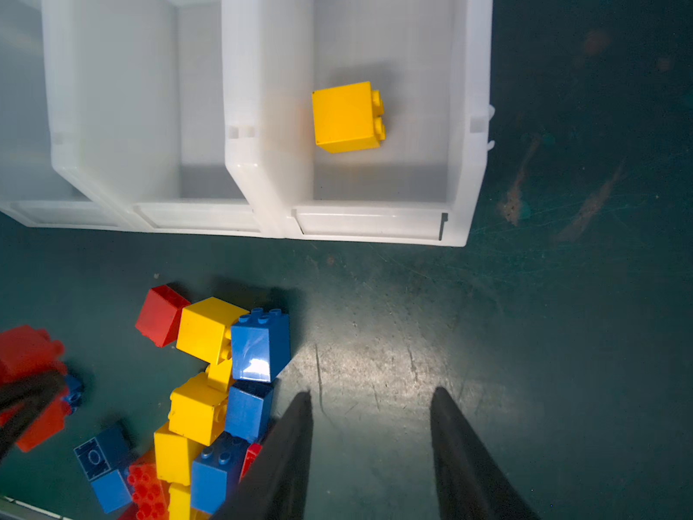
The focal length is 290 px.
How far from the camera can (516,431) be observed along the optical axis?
0.211 meters

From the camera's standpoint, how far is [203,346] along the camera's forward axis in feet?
0.768

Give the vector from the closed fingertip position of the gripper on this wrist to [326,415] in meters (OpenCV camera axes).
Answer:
(-0.020, 0.074, 0.153)

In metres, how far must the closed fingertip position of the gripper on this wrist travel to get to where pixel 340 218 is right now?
0.109

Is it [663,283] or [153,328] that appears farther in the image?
[153,328]

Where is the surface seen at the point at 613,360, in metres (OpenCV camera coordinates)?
(0.180, 0.063, 0.188)

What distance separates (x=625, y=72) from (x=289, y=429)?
25.6 cm

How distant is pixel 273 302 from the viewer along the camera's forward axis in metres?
0.250

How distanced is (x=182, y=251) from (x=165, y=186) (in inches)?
2.12

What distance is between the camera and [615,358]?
18.8cm

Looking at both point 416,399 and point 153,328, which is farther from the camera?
point 153,328

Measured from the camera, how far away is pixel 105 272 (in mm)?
291

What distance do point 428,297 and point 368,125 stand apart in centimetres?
12.1

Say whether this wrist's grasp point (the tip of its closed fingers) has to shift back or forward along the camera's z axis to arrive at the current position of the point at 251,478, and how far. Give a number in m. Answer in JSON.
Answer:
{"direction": "back", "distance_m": 0.031}

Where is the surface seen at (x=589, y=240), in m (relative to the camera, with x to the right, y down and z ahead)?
(0.161, -0.012, 0.182)

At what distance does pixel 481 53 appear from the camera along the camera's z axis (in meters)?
0.119

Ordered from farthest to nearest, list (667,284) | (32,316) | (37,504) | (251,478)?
1. (37,504)
2. (32,316)
3. (667,284)
4. (251,478)

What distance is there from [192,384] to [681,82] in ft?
1.308

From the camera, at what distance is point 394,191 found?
20.9 centimetres

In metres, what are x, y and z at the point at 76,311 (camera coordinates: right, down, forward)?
(-0.263, 0.046, 0.306)

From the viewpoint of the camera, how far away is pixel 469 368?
21.4cm

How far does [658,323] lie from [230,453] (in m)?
0.325

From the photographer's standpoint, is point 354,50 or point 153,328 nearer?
point 354,50

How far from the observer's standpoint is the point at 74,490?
1.107 feet

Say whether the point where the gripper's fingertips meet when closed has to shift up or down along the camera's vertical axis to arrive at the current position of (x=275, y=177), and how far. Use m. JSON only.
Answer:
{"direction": "up", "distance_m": 0.090}

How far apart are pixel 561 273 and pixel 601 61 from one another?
5.06 inches

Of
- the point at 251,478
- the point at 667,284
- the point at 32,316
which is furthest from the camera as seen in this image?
the point at 32,316
